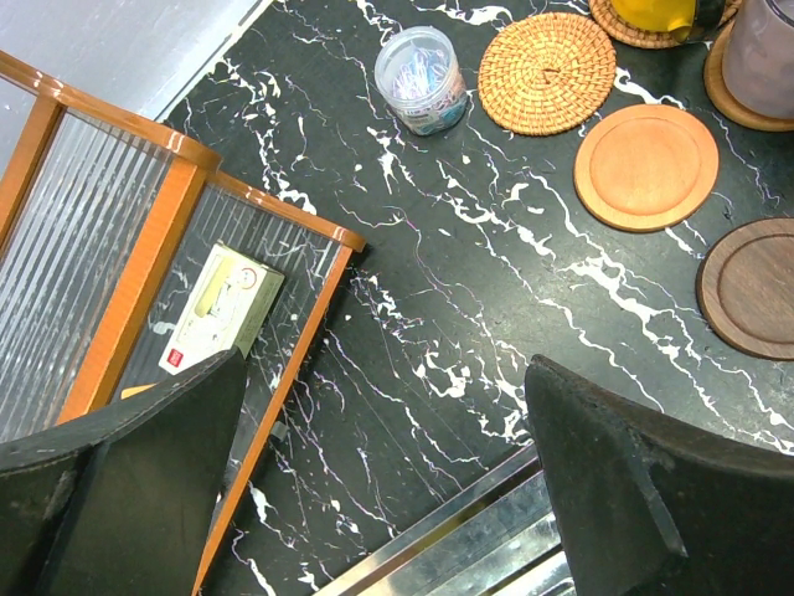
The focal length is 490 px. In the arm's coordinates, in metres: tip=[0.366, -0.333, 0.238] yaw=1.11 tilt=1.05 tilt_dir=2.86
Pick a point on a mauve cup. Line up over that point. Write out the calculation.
Mauve cup: pixel (759, 52)
Spot straight below the gripper: (474, 371)
Gap right in the picture ≈ 0.170 m
Gap up in the picture ≈ 0.175 m
Picture right, in the arm's axes = (cos(yaw), sin(yaw)) = (cos(1.11), sin(1.11)) = (0.445, 0.896)
Picture up, in the arm's axes = (-sin(yaw), cos(yaw)) = (-0.896, 0.445)
Move = gap right × picture right + gap up × picture up = 0.170 × (0.445, 0.896) + 0.175 × (-0.896, 0.445) = (-0.081, 0.230) m
Goal = tip + move = (0.366, -0.333) + (-0.081, 0.230) = (0.285, -0.103) m
Distance to move = √((-0.081)² + 0.230²) = 0.244 m
Lined up before moving (within 0.02 m)? 0.244 ≥ 0.02, so no
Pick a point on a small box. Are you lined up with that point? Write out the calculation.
Small box: pixel (236, 291)
Spot straight below the gripper: (474, 371)
Gap right in the picture ≈ -0.179 m
Gap up in the picture ≈ 0.061 m
Picture right, in the arm's axes = (cos(yaw), sin(yaw)) = (cos(1.11), sin(1.11)) = (0.445, 0.896)
Picture up, in the arm's axes = (-sin(yaw), cos(yaw)) = (-0.896, 0.445)
Move = gap right × picture right + gap up × picture up = -0.179 × (0.445, 0.896) + 0.061 × (-0.896, 0.445) = (-0.134, -0.133) m
Goal = tip + move = (0.366, -0.333) + (-0.134, -0.133) = (0.232, -0.466) m
Distance to move = √((-0.134)² + (-0.133)²) = 0.189 m
Lined up (within 0.02 m)? 0.189 ≥ 0.02, so no
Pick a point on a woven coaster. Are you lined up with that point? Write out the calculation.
Woven coaster: pixel (547, 68)
Spot straight below the gripper: (474, 371)
Gap right in the picture ≈ 0.061 m
Gap up in the picture ≈ 0.224 m
Picture right, in the arm's axes = (cos(yaw), sin(yaw)) = (cos(1.11), sin(1.11)) = (0.445, 0.896)
Picture up, in the arm's axes = (-sin(yaw), cos(yaw)) = (-0.896, 0.445)
Move = gap right × picture right + gap up × picture up = 0.061 × (0.445, 0.896) + 0.224 × (-0.896, 0.445) = (-0.174, 0.154) m
Goal = tip + move = (0.366, -0.333) + (-0.174, 0.154) = (0.192, -0.179) m
Distance to move = √((-0.174)² + 0.154²) = 0.232 m
Lined up (within 0.02 m)? 0.232 ≥ 0.02, so no
